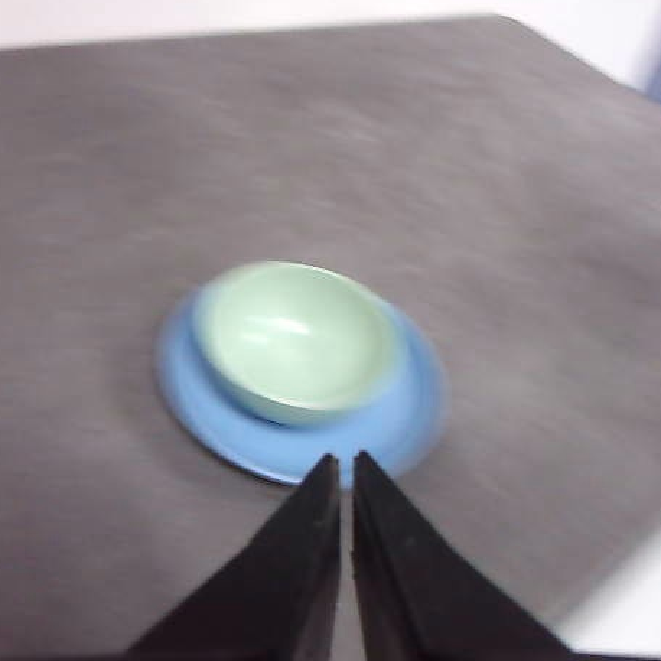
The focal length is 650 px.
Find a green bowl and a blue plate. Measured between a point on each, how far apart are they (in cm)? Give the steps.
Green bowl: at (296, 336), depth ≈ 52.2 cm
Blue plate: at (396, 429), depth ≈ 47.5 cm
Offset in the image plane ≈ 10.0 cm
Depth offset = 52.2 - 47.5 = 4.7 cm
Distance = sqrt(offset in the image plane^2 + depth offset^2) = sqrt(10.0^2 + 4.7^2) = 11.0 cm
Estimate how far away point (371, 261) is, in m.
0.62
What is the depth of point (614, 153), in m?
0.90
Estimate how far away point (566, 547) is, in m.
0.45
